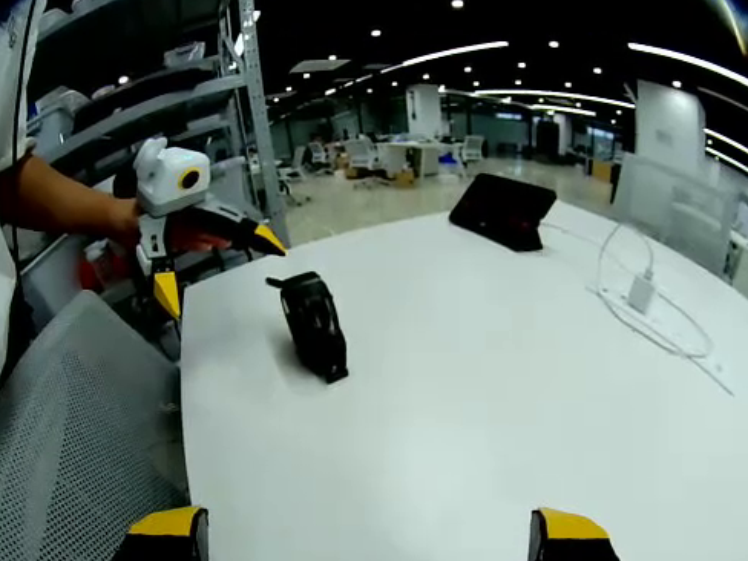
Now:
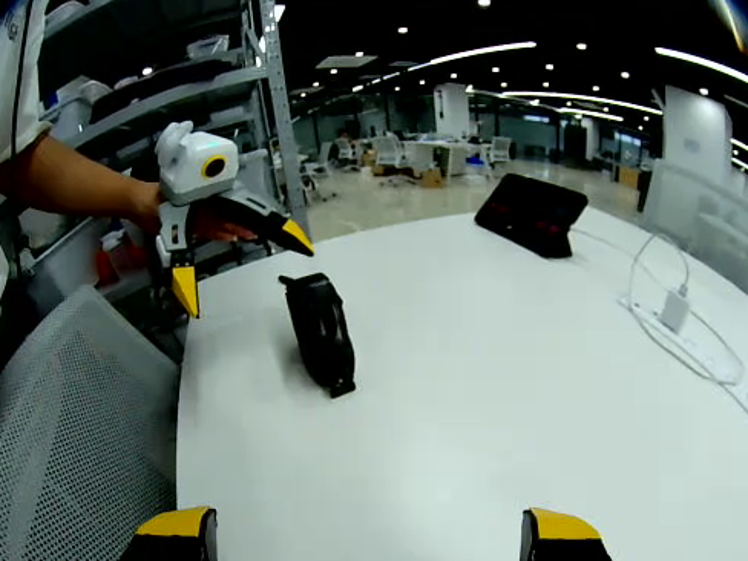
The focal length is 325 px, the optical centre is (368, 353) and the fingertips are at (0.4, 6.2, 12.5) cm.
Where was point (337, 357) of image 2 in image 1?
[331, 349]
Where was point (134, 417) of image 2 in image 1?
[137, 415]
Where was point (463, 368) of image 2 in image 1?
[445, 354]
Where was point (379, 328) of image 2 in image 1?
[366, 324]
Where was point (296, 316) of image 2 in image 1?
[290, 311]
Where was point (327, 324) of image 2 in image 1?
[321, 317]
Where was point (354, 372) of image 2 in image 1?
[345, 361]
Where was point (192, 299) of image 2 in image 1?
[175, 304]
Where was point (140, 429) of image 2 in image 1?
[144, 427]
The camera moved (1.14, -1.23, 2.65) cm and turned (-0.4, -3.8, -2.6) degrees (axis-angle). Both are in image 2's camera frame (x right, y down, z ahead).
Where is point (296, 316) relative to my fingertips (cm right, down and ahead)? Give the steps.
Same point in image 1: (290, 311)
Lens distortion: small
Corrected for the turn = (290, 311) rotated by (0.4, 3.8, 2.6) degrees = (314, 306)
Shift in x = 314 - 296 = 18 px
Pixels from centre = 314 - 368 = -54 px
Depth = (focal length * move right - pixels from centre * move ahead) / shift = (325 * 1.14 - (-54) * 2.65) / 18 = (370.5 - (-143.1)) / 18 = 513.6 / 18 = 28.5 cm
Right of the camera: about -6.5 cm
Down from the camera: about -3.3 cm
From the fingertips = (right, down, depth) - fingertips = (-6.5, -3.3, 28.5) - (0.4, 6.2, 12.5) = (-6.9, -9.5, 16.0) cm
Between the fingers? no
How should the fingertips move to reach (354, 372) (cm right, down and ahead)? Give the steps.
Same point in image 1: (345, 361)
Lens distortion: small
Corrected for the turn = (345, 361) rotated by (0.4, 3.8, 2.6) degrees = (366, 358)
Shift in y = 358 - 372 = -14 px
Pixels from centre = 358 - 353 = 5 px
Depth = (focal length * move down - pixels from centre * move ahead) / shift = (325 * (-1.23) - 5 * 2.65) / (-14) = (-399.75 - 13.25) / (-14) = -413 / (-14) = 29.5 cm
Right of the camera = (x - centre x) * depth / focal length = (354 - 368) * 29.5 / 325 = -1.3 cm
Down from the camera = (y - centre y) * depth / focal length = (372 - 353) * 29.5 / 325 = 1.7 cm
From the fingertips = (right, down, depth) - fingertips = (-1.3, 1.7, 29.5) - (0.4, 6.2, 12.5) = (-1.7, -4.5, 17.0) cm
Between the fingers? no
